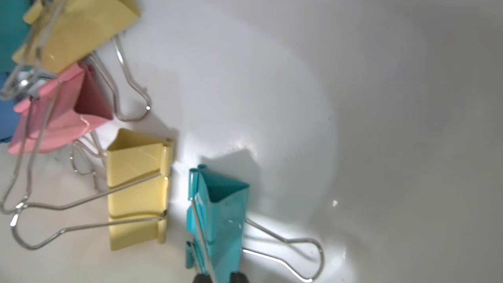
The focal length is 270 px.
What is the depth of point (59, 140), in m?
0.13
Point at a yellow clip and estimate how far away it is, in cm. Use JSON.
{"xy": [139, 153], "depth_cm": 11.5}
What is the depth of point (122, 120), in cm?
12.8
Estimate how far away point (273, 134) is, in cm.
10.8
